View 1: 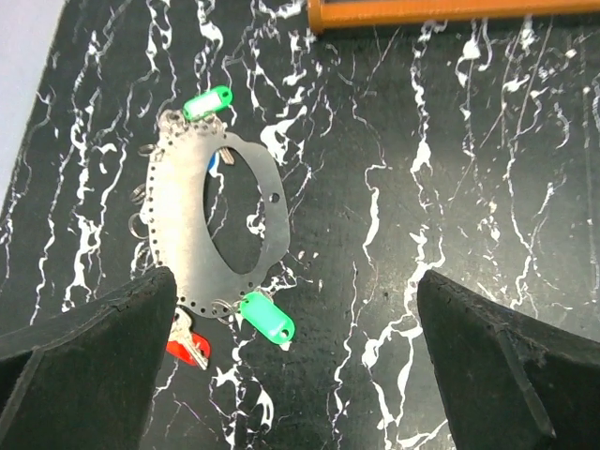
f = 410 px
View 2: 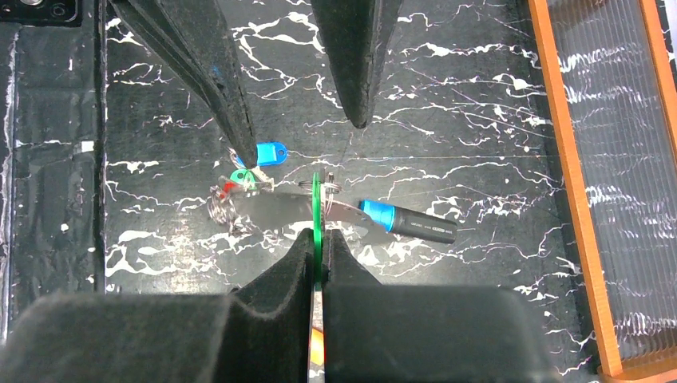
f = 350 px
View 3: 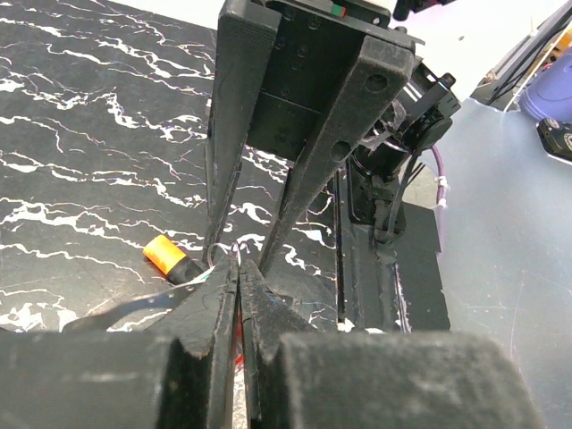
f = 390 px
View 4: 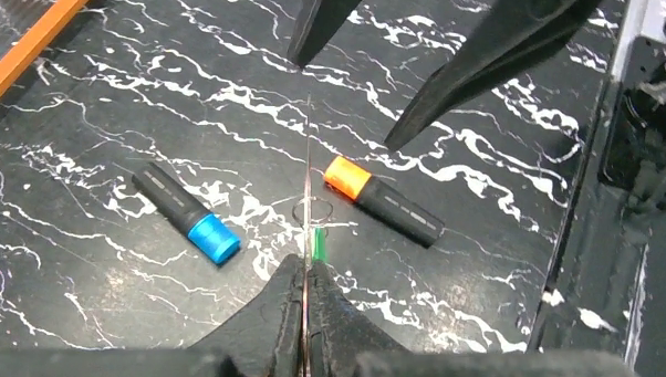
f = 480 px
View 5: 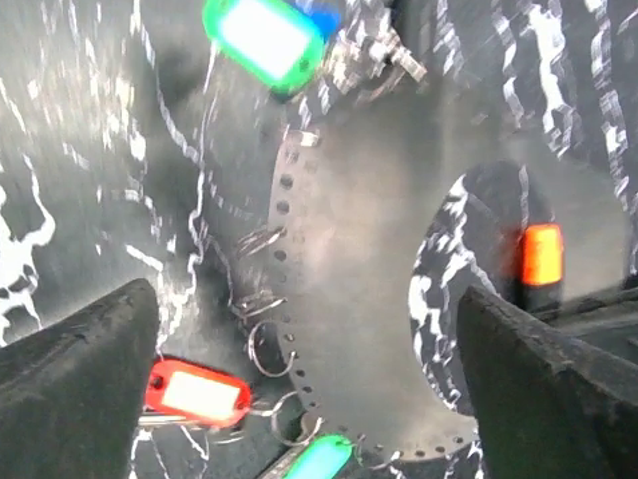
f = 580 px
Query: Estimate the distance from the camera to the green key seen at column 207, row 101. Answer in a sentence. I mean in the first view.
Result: The green key seen at column 207, row 101 sits about 14.7 in away.
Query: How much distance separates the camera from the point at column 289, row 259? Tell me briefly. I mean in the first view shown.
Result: Around 12.8 in.
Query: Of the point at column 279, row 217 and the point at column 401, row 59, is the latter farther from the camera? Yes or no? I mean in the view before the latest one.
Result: yes
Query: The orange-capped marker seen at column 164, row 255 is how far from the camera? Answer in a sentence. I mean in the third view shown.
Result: The camera is 13.5 in from the orange-capped marker seen at column 164, row 255.
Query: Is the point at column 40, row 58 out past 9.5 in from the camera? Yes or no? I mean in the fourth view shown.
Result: yes
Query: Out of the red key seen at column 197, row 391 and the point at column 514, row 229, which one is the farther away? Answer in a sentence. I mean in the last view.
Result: That would be the point at column 514, row 229.
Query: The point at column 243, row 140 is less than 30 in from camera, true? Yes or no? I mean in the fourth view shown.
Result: yes
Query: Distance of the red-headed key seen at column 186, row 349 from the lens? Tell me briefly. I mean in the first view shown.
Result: Estimated at 12.4 in.
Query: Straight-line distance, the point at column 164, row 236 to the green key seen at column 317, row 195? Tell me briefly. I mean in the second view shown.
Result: Roughly 9.5 in.
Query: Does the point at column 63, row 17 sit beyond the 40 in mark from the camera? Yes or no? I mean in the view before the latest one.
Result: no
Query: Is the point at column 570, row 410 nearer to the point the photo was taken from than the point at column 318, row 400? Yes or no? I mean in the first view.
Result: yes
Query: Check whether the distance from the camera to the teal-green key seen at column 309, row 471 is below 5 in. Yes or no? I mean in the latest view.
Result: no
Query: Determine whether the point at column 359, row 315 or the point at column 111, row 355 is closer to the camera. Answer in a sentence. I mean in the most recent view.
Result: The point at column 111, row 355 is nearer the lens.
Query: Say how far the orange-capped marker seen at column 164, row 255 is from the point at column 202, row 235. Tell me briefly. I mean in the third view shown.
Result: Estimated: 2.1 in.
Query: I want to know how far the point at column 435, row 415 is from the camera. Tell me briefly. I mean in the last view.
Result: Maybe 13.0 in.
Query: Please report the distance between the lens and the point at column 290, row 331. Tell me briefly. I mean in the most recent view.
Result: Estimated at 10.8 in.
